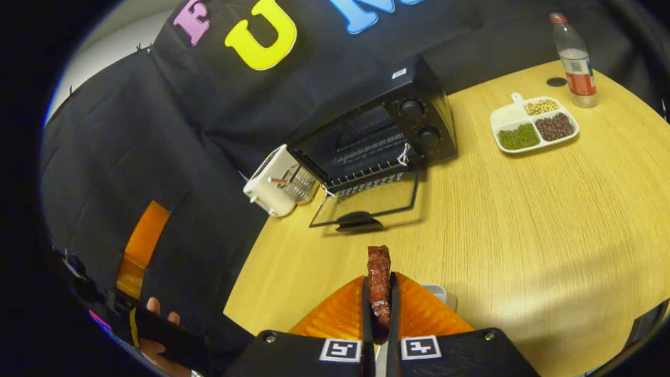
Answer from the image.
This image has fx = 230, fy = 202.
The black electric oven at 381,134 vs the spot at 266,241: is the first one farther from the camera?
No.
Give the range difference of the spot at 223,213 relative to the white toaster at 267,187. Give it in mm. Use a full sentence.
Relative to the white toaster at 267,187, the spot at 223,213 is further back by 500 mm.
Estimate the distance that separates the black electric oven at 381,134 and the spot at 358,105. Give it in mm. Use a full sentence.
The straight-line distance between the black electric oven at 381,134 and the spot at 358,105 is 174 mm.
